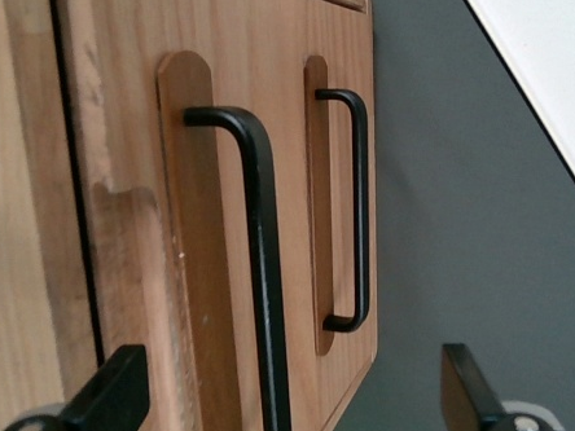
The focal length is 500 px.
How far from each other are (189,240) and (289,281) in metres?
0.10

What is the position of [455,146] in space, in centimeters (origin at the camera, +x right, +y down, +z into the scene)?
(14.0, -5.7, 40.5)

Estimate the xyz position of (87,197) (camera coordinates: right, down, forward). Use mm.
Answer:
(-61, -6, 157)

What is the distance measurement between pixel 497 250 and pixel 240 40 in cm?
29.5

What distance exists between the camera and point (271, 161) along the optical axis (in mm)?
183

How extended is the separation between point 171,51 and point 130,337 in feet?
0.33

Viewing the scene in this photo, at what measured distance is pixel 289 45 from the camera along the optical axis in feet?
0.88

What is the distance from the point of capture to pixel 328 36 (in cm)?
32.3

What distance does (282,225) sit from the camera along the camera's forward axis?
0.27m

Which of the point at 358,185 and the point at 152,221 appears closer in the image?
the point at 152,221

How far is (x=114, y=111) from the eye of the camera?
0.16 m

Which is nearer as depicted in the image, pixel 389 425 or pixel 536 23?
pixel 536 23

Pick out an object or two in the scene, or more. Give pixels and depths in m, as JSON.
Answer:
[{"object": "thin black handle", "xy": [260, 297], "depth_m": 0.190}]

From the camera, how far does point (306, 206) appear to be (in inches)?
11.92

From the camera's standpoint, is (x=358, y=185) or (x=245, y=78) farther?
(x=358, y=185)

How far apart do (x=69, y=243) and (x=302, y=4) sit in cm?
19.6

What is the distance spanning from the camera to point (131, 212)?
0.554 feet

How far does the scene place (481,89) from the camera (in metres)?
0.38
